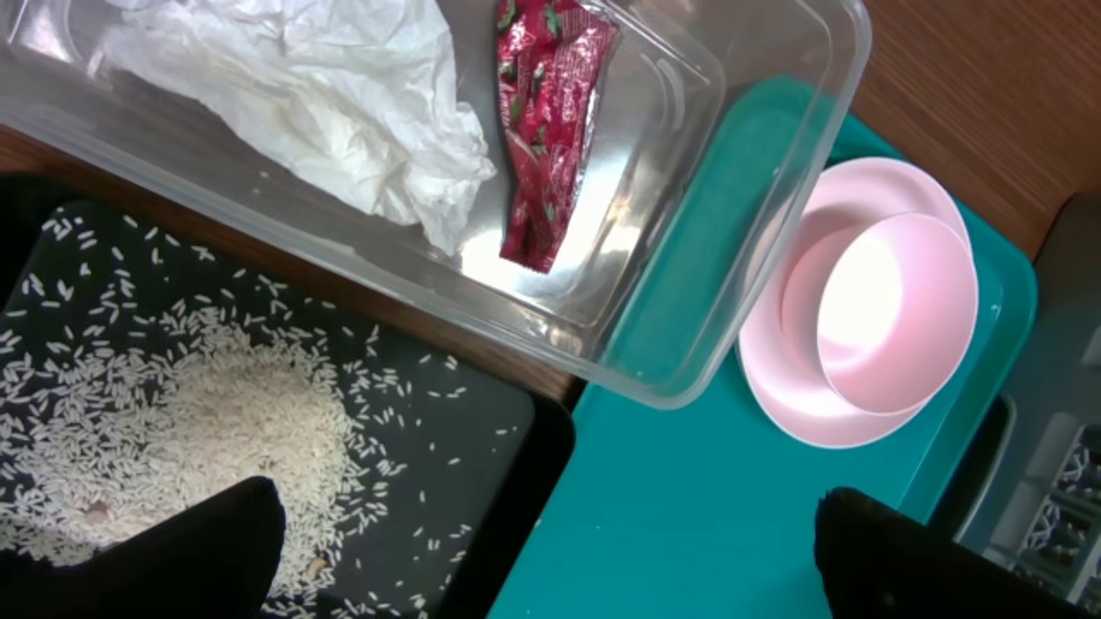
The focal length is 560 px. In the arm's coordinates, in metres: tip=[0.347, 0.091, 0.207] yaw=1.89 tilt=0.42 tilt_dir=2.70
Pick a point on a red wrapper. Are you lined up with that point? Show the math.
Red wrapper: pixel (556, 42)
Going straight down, the gripper lands at: (434, 315)
Error right in the picture ≈ 0.056 m
Error up in the picture ≈ 0.130 m
Picture right, in the arm's axes = (cos(yaw), sin(yaw)) = (cos(1.89), sin(1.89)) = (-0.314, 0.949)
Picture up, in the arm's axes = (-sin(yaw), cos(yaw)) = (-0.949, -0.314)
Move = error right × picture right + error up × picture up = 0.056 × (-0.314, 0.949) + 0.130 × (-0.949, -0.314) = (-0.141, 0.012) m
New position = tip + move = (0.347, 0.091) + (-0.141, 0.012) = (0.206, 0.103) m
Distance to move = √((-0.141)² + 0.012²) = 0.142 m
Lined up (within 0.02 m)? 0.142 ≥ 0.02, so no
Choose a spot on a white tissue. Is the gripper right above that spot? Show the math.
White tissue: pixel (322, 74)
Going straight down, the gripper lands at: (434, 315)
Error right in the picture ≈ -0.046 m
Error up in the picture ≈ 0.108 m
Picture right, in the arm's axes = (cos(yaw), sin(yaw)) = (cos(1.89), sin(1.89)) = (-0.314, 0.949)
Picture up, in the arm's axes = (-sin(yaw), cos(yaw)) = (-0.949, -0.314)
Move = error right × picture right + error up × picture up = -0.046 × (-0.314, 0.949) + 0.108 × (-0.949, -0.314) = (-0.088, -0.078) m
New position = tip + move = (0.347, 0.091) + (-0.088, -0.078) = (0.259, 0.013) m
Distance to move = √((-0.088)² + (-0.078)²) = 0.118 m
Lined up (within 0.02 m)? 0.118 ≥ 0.02, so no
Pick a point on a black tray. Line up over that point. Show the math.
Black tray: pixel (487, 492)
Going straight down, the gripper lands at: (434, 315)
Error right in the picture ≈ 0.029 m
Error up in the picture ≈ -0.106 m
Picture right, in the arm's axes = (cos(yaw), sin(yaw)) = (cos(1.89), sin(1.89)) = (-0.314, 0.949)
Picture up, in the arm's axes = (-sin(yaw), cos(yaw)) = (-0.949, -0.314)
Move = error right × picture right + error up × picture up = 0.029 × (-0.314, 0.949) + (-0.106) × (-0.949, -0.314) = (0.091, 0.061) m
New position = tip + move = (0.347, 0.091) + (0.091, 0.061) = (0.438, 0.152) m
Distance to move = √(0.091² + 0.061²) = 0.110 m
Lined up before moving (within 0.02 m)? 0.110 ≥ 0.02, so no
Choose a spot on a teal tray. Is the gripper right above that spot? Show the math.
Teal tray: pixel (675, 533)
Going straight down, the gripper lands at: (434, 315)
Error right in the picture ≈ 0.153 m
Error up in the picture ≈ -0.153 m
Picture right, in the arm's axes = (cos(yaw), sin(yaw)) = (cos(1.89), sin(1.89)) = (-0.314, 0.949)
Picture up, in the arm's axes = (-sin(yaw), cos(yaw)) = (-0.949, -0.314)
Move = error right × picture right + error up × picture up = 0.153 × (-0.314, 0.949) + (-0.153) × (-0.949, -0.314) = (0.097, 0.193) m
New position = tip + move = (0.347, 0.091) + (0.097, 0.193) = (0.444, 0.284) m
Distance to move = √(0.097² + 0.193²) = 0.216 m
Lined up (within 0.02 m)? 0.216 ≥ 0.02, so no
